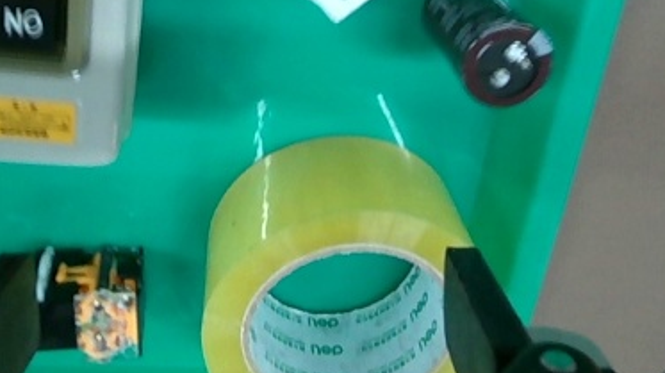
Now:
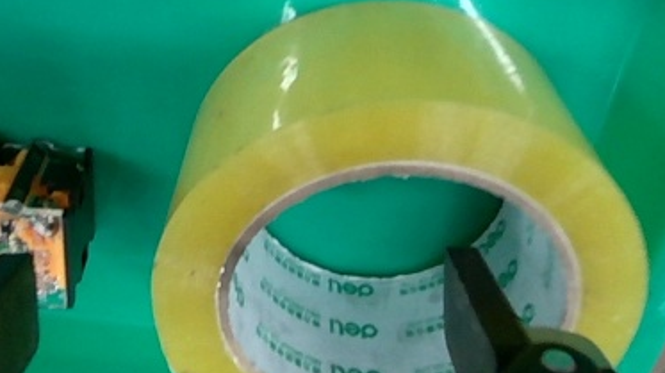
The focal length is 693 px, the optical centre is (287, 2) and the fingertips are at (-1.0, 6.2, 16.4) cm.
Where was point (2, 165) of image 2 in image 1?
[86, 265]
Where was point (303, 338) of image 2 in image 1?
[295, 358]
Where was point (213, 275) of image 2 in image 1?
[239, 325]
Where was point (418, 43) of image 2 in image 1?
[351, 171]
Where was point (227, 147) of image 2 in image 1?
[242, 247]
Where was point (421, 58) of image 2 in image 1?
[354, 182]
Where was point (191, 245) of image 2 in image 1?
[225, 308]
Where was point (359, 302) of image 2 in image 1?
[329, 331]
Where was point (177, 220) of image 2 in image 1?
[215, 294]
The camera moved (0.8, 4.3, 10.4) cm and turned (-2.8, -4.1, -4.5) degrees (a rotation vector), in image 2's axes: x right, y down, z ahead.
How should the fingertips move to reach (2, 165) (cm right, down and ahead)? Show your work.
Same point in image 1: (86, 265)
Lens distortion: small
With the camera's turn undone = (86, 265) rotated by (2.8, 4.1, 4.5) degrees = (124, 209)
Shift in x = 124 − 2 = 122 px
Pixels from centre = 124 − 287 = -163 px
Depth = (focal length × move right − pixels from centre × move ahead) / shift = (693 × 0.8 − (-163) × 10.4) / 122 = (554.4 − (-1695.2)) / 122 = 2249.6 / 122 = 18.4 cm
Right of the camera = (x − centre x) × depth / focal length = (2 − 287) × 18.4 / 693 = -7.6 cm
Down from the camera = (y − centre y) × depth / focal length = (165 − 2) × 18.4 / 693 = 4.3 cm
From the fingertips = (right, down, depth) − fingertips = (-7.6, 4.3, 18.4) − (-1.0, 6.2, 16.4) = (-6.6, -1.9, 2.0) cm
If I closed now, would that point be between the fingertips? no
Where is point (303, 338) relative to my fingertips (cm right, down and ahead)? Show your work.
Same point in image 1: (295, 358)
Lens distortion: small, but the shift is too small to rely on once the turn is undone
Depth ≈ 18.9 cm
Right of the camera = (x − centre x) × depth / focal length = (303 − 287) × 18.9 / 693 = 0.4 cm
Down from the camera = (y − centre y) × depth / focal length = (338 − 2) × 18.9 / 693 = 9.2 cm
From the fingertips = (right, down, depth) − fingertips = (0.4, 9.2, 18.9) − (-1.0, 6.2, 16.4) = (1.4, 3.0, 2.5) cm
If I closed now, would that point be between the fingertips? no
